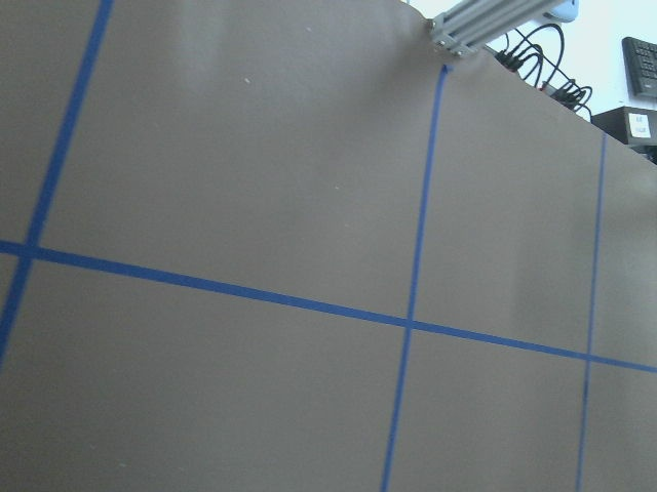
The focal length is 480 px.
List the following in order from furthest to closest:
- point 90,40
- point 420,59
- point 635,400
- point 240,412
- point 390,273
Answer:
point 635,400 → point 420,59 → point 390,273 → point 240,412 → point 90,40

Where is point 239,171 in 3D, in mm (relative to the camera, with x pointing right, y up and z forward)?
(-89, 77, 479)

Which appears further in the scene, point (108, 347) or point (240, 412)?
point (240, 412)

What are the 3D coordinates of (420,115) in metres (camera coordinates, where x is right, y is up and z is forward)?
(0.119, 0.172, 0.616)

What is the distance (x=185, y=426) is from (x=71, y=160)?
25.2cm

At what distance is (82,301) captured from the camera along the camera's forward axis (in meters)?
0.396

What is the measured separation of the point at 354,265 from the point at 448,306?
0.504 ft

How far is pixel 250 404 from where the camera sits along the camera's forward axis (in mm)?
466

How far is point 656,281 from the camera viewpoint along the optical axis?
2.916 ft

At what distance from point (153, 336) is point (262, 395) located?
0.399 ft

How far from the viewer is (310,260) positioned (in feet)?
1.704

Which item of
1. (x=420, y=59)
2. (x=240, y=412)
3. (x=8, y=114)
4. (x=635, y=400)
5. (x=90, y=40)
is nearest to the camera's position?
(x=8, y=114)

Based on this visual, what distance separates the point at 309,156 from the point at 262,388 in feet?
0.823

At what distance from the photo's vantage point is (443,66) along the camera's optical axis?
639mm

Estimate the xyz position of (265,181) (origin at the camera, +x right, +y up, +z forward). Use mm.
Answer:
(-66, 69, 494)

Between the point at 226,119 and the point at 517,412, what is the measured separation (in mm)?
547

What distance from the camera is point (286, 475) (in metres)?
0.481

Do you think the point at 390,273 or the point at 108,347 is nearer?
the point at 108,347

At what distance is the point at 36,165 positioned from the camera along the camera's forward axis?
38.0 cm

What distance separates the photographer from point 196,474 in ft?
1.422

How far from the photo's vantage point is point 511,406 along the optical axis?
0.659 metres

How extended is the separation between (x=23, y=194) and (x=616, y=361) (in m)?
0.875

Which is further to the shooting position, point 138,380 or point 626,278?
point 626,278
